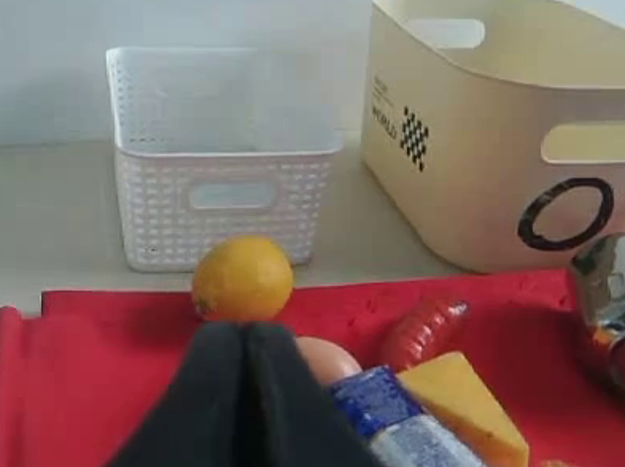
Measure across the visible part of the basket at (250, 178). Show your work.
True span ≈ 15.4 cm
Edges: (115, 162), (338, 146)
Span in pixels = √((338 - 115)² + (162 - 146)²) = 224 px
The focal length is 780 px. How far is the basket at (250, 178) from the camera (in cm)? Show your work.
Depth = focal length · true span / span in pixels = 780 · 15.4 / 224 = 53.6 cm
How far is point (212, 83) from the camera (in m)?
0.675
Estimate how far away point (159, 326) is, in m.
0.452
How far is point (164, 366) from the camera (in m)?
0.425
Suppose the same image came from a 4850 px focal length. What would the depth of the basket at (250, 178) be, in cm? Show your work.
Depth = focal length · true span / span in pixels = 4850 · 15.4 / 224 = 333.4 cm
